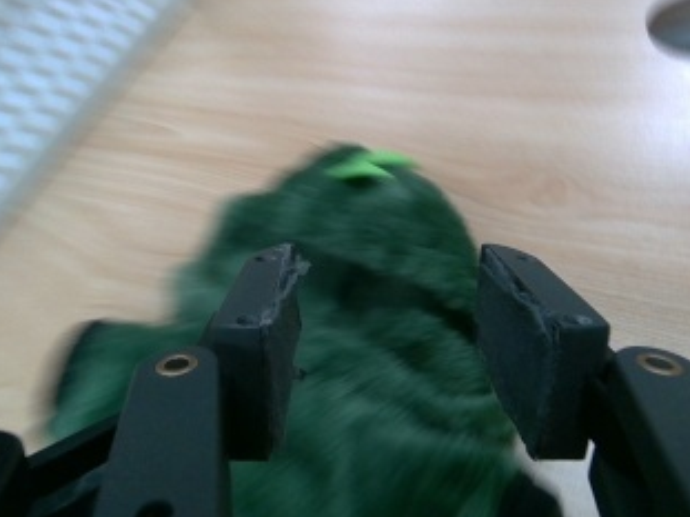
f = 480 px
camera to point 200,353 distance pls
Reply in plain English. About 2.9 inches from the camera.
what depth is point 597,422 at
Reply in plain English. That's 2.7 inches.
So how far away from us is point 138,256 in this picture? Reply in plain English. Depth: 9.1 inches.
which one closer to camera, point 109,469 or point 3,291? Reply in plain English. Point 109,469.
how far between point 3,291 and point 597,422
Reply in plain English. About 10.9 inches, straight-line.
